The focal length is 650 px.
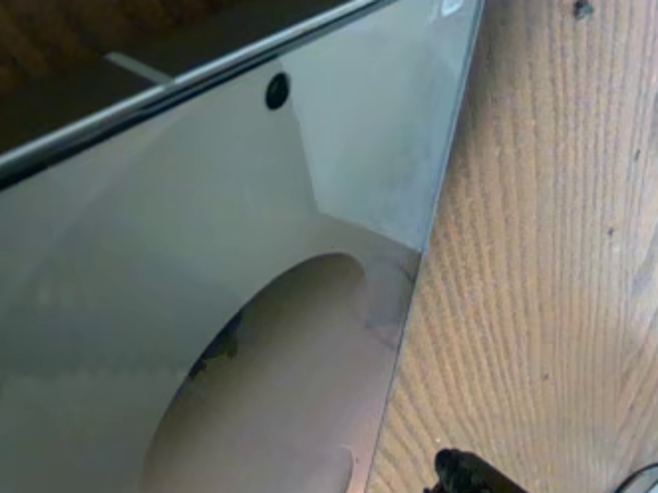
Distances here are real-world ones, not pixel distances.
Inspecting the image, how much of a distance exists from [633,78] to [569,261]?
0.053 m

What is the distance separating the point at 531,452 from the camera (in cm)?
28.1

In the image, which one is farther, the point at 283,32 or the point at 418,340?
the point at 418,340

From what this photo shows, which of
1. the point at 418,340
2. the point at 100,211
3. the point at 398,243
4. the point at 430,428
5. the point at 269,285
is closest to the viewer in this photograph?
the point at 100,211

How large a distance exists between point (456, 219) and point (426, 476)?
4.50 inches

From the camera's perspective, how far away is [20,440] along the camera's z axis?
0.197 ft

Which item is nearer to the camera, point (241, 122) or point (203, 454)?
point (241, 122)

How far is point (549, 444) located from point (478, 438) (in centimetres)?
8.7

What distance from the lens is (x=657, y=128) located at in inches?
6.52

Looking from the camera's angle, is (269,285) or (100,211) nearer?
(100,211)

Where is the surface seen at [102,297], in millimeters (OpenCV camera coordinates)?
(-22, 5, 60)

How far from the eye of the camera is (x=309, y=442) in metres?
0.116

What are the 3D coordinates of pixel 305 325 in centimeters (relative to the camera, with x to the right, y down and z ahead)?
(-0.4, 1.1, 9.4)

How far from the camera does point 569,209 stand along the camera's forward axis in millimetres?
161

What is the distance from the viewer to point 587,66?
12.8cm

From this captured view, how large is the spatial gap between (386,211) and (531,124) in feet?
0.156

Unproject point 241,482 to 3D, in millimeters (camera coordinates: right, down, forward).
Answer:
(-14, 38, 103)

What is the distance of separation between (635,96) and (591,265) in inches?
2.32

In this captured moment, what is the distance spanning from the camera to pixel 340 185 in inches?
3.24

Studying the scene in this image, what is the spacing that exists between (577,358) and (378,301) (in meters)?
0.156

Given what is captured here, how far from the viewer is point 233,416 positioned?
0.091 metres

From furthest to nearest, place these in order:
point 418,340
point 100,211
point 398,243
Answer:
1. point 418,340
2. point 398,243
3. point 100,211

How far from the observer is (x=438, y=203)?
0.400ft
